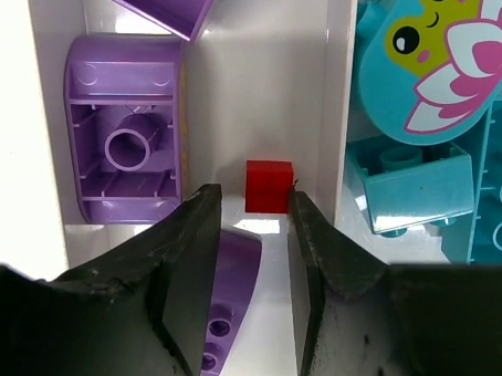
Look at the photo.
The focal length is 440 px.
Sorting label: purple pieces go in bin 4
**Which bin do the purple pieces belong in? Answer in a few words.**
Bin 4

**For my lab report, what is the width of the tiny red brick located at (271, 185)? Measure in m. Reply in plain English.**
Somewhere near 0.017 meters.

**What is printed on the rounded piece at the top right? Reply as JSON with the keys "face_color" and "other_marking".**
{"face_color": "yellow", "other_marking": "pink and white petal shapes"}

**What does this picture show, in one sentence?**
Two dark gripper fingers are on either side of a small red block in a pale divided container, with purple and teal toy pieces around it.

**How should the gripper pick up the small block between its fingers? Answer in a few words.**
Gently, by two opposite sides

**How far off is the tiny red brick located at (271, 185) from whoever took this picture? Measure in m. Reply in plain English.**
0.149 meters or so.

